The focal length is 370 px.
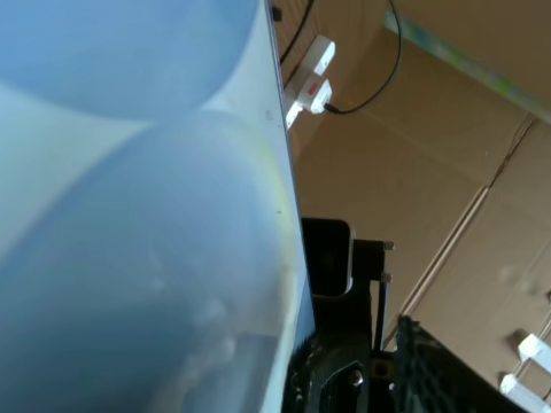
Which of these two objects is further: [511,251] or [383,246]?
[511,251]

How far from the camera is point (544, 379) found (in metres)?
0.854

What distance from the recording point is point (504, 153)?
86.6cm

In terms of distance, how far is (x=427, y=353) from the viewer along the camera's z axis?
72mm

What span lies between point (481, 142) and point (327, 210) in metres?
0.418

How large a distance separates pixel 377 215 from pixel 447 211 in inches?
6.86

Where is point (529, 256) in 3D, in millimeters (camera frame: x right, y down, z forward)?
(627, 124, 859)

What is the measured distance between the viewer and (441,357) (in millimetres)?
70

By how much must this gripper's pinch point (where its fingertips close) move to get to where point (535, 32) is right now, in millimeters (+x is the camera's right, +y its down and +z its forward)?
(471, -356, 544)

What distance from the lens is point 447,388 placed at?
6.1 cm

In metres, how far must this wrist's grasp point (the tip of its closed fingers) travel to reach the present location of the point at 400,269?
0.887

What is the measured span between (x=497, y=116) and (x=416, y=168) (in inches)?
9.26

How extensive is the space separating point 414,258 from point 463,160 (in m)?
0.274

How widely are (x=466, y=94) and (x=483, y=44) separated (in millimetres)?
150

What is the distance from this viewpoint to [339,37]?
641mm

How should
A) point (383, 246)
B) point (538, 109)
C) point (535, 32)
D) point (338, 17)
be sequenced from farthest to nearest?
point (538, 109) → point (535, 32) → point (338, 17) → point (383, 246)

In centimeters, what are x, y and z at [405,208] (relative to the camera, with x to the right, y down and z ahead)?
(32.9, 0.4, 91.4)

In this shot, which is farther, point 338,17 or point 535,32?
point 535,32

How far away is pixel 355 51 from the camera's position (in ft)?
2.651

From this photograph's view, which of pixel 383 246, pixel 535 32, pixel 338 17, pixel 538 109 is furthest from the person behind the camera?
pixel 538 109

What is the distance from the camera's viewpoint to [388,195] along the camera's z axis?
92.2 cm

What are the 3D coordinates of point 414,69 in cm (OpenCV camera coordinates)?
(35.2, -34.6, 90.9)

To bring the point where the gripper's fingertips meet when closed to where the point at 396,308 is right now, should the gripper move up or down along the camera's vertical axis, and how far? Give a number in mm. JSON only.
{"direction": "down", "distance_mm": 224}

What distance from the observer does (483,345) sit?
34.72 inches

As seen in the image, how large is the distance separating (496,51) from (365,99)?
1.013ft

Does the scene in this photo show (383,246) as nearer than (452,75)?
Yes
